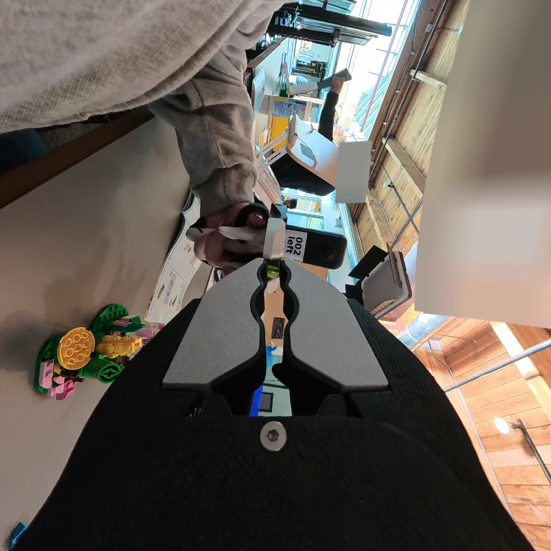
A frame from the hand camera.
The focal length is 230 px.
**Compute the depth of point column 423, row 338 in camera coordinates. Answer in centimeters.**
261.7 centimeters or so.

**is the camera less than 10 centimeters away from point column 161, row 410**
Yep

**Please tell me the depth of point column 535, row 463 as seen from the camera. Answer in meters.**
The depth is 2.032 meters.

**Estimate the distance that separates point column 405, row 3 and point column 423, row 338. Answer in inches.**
It comes to 235.1 inches.

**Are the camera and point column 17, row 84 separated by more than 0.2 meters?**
Nope

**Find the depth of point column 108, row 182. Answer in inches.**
That's 9.0 inches.

